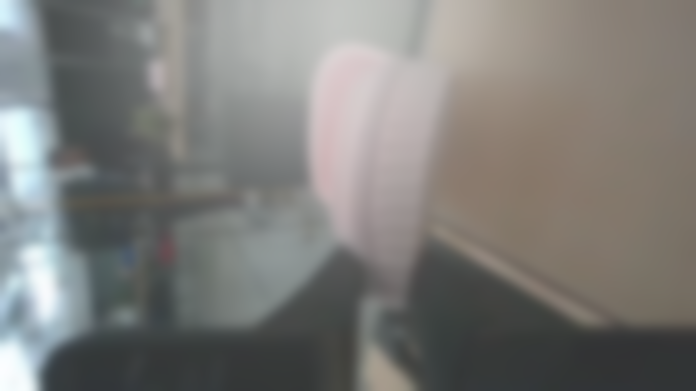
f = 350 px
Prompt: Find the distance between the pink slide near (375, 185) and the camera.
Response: Roughly 0.08 meters.

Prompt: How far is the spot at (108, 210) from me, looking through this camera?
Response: Roughly 2.75 meters.

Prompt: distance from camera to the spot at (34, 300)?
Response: Roughly 4.29 meters.

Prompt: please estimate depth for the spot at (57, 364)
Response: Roughly 0.04 meters.

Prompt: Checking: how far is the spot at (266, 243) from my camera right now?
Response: Roughly 3.50 meters.

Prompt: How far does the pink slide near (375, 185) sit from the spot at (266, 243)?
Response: Roughly 3.54 meters.

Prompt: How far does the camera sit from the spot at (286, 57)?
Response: Roughly 2.76 meters.

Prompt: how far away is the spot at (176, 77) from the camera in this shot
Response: Roughly 2.24 meters.

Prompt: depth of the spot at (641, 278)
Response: Roughly 0.15 meters.

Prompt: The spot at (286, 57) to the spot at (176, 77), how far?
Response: Roughly 0.87 meters.

